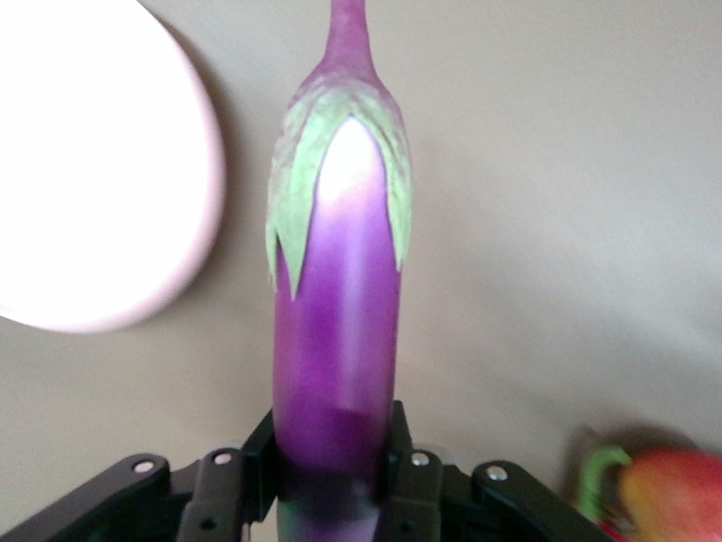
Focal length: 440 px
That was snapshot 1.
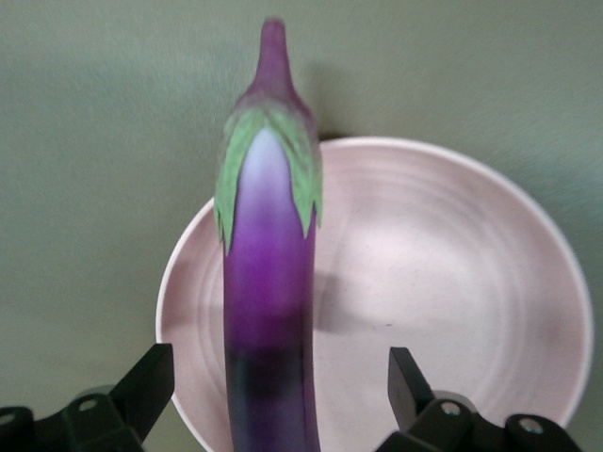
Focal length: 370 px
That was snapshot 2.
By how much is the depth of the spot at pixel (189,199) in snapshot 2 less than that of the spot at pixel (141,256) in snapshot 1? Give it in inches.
3
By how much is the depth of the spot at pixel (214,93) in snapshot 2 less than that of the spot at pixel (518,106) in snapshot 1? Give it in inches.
3
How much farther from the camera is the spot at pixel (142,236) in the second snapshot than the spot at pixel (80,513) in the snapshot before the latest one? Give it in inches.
4
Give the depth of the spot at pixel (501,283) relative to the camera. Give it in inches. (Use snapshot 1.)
10
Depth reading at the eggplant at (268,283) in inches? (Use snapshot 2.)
5
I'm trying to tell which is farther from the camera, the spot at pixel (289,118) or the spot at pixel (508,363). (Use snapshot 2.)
spot at pixel (508,363)
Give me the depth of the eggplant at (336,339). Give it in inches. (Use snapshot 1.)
4
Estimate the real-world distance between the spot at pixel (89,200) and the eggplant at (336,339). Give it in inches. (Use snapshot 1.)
9
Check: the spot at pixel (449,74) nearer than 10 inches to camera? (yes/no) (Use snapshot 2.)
yes
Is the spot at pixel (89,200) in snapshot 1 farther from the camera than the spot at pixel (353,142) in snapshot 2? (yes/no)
yes
